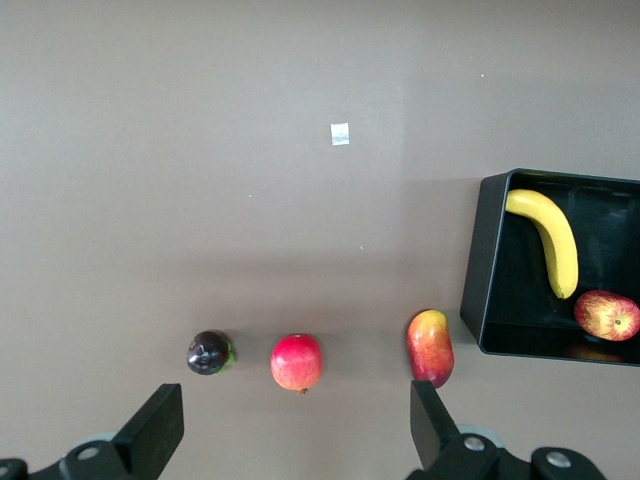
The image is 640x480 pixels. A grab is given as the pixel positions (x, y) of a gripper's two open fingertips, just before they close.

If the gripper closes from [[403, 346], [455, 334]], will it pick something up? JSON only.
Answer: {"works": false, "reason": "blocked"}

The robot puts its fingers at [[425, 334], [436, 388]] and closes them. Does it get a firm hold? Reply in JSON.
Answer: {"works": false, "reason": "slips"}

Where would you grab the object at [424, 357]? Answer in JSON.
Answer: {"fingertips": [[401, 350], [457, 362]]}

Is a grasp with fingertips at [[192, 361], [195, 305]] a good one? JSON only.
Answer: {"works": false, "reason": "slips"}

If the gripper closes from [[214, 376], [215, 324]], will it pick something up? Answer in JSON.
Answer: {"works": true}

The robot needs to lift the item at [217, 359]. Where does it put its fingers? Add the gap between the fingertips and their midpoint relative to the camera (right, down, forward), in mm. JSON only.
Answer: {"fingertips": [[187, 336], [235, 365]], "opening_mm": 84, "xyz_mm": [-167, 160, 580]}

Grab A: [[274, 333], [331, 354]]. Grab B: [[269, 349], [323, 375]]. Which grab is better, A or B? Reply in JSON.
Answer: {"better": "B", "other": "slips"}

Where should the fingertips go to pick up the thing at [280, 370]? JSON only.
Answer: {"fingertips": [[266, 357], [327, 364]]}

